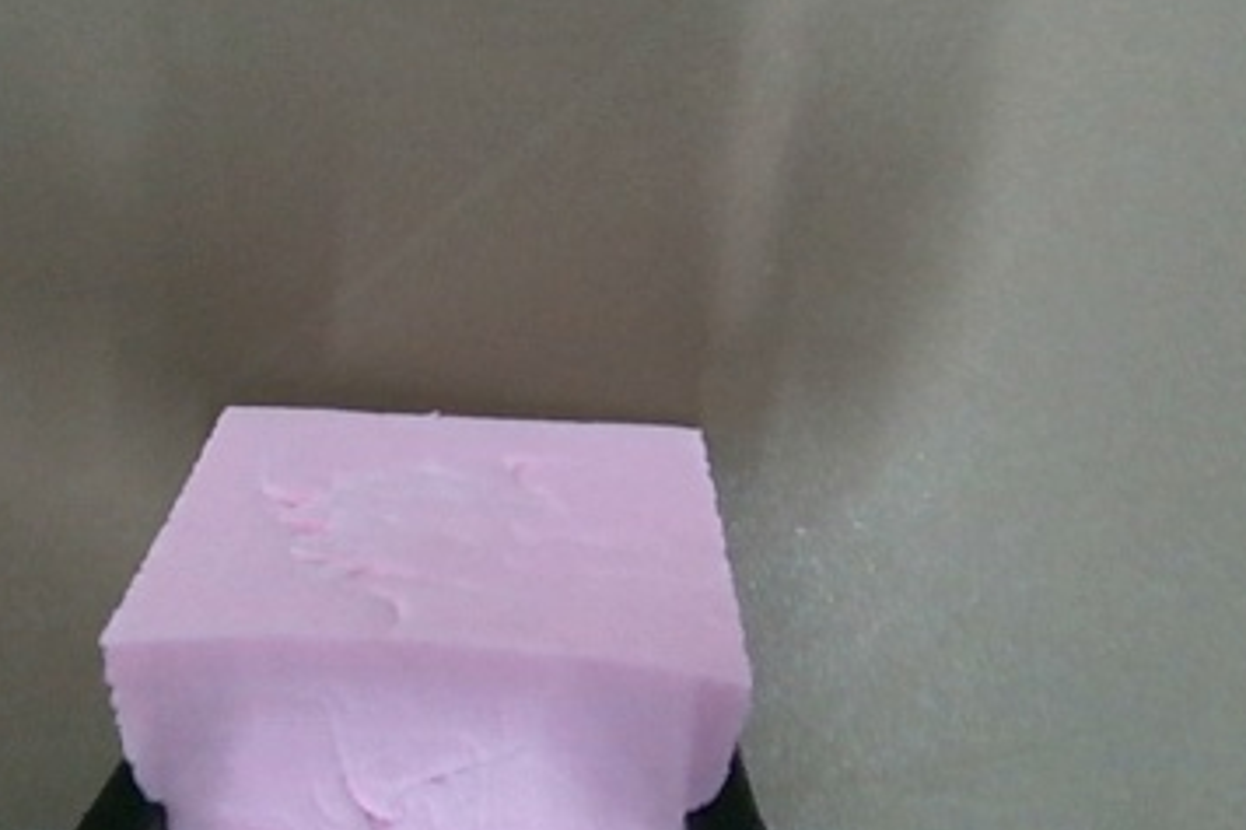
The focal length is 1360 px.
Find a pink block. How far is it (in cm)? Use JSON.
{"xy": [439, 782], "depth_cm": 12.8}
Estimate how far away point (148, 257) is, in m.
0.184
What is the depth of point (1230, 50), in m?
0.164
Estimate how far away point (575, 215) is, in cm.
17.7
